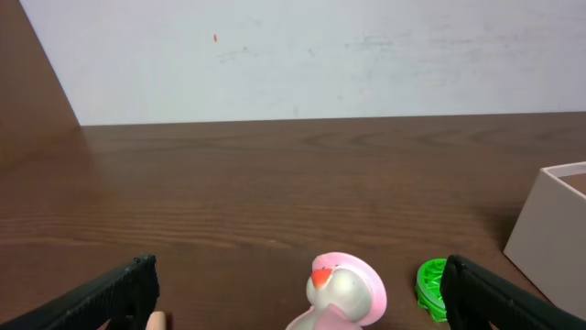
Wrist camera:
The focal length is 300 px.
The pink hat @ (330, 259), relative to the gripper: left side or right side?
right
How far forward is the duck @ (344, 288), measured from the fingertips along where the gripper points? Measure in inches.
3.6 inches
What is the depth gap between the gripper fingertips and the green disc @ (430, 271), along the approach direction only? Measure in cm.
12.1 centimeters
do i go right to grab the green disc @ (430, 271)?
yep
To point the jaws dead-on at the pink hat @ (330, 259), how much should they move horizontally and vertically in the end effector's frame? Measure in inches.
right by 1.2 inches, down by 4.2 inches
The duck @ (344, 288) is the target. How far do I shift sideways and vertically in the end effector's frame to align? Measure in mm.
right by 38 millimeters, down by 112 millimeters
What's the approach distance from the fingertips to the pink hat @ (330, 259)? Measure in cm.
11.6 centimeters
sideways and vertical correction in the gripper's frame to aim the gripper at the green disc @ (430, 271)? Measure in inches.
right by 4.7 inches, down by 4.9 inches
